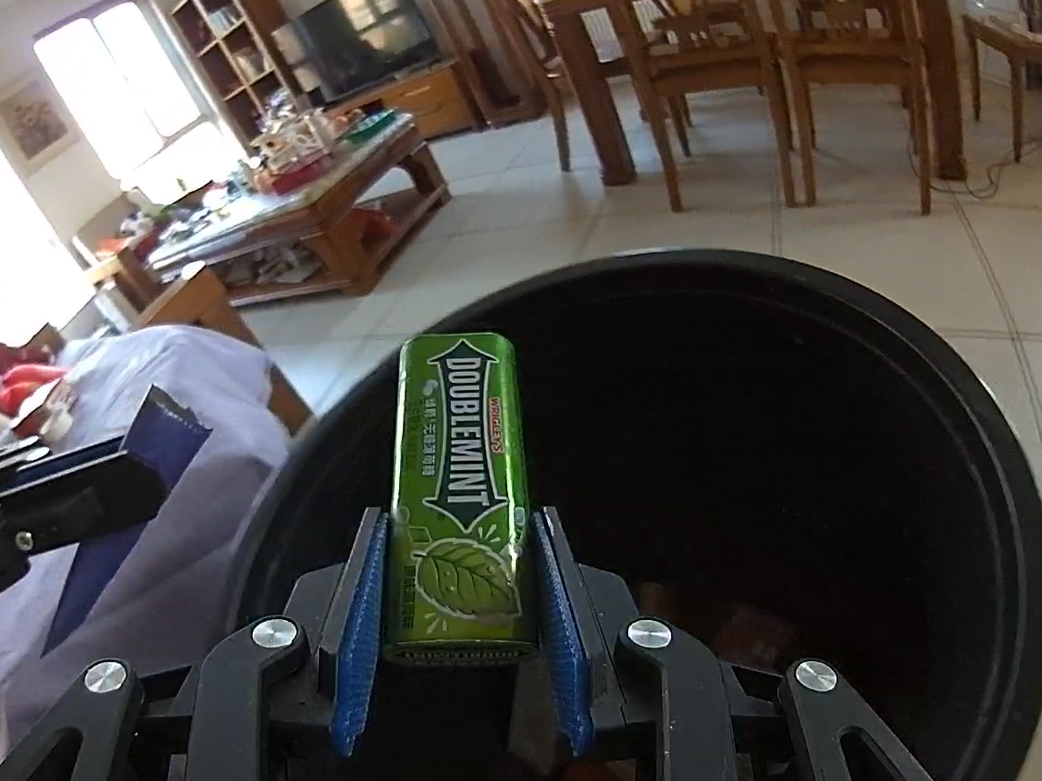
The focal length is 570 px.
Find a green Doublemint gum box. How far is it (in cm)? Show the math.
Pixel: (460, 478)
Edge pixels: (392, 501), (528, 495)
Span in the image = √((528 - 392)² + (501 - 495)²) = 136 px
Physical span ≈ 2.9 cm
Distance from the camera = focal length × physical span / span in the image = 570 × 2.9 / 136 = 12.2 cm
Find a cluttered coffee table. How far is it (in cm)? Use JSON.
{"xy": [287, 215], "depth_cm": 192.8}
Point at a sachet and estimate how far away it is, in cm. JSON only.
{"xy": [164, 436], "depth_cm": 16.8}
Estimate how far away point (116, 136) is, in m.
3.333
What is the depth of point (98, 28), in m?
3.007
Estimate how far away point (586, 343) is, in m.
0.249
